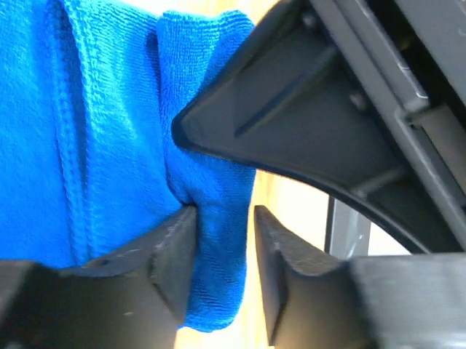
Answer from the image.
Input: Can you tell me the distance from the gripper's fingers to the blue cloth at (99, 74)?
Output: ~84 mm.
